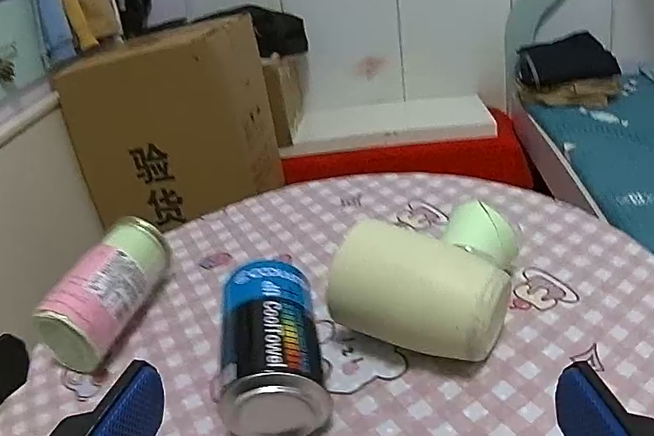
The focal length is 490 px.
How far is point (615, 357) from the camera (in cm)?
29.6
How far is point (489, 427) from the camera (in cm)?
27.2
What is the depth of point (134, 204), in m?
1.18
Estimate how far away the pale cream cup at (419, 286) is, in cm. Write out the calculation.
Real size ≈ 7.4 cm
Edges: (399, 346), (436, 238)
Size in the image = √((436 - 399)² + (346 - 238)²) = 114 px
Depth = focal length · real size / size in the image = 490 · 7.4 / 114 = 31.8 cm
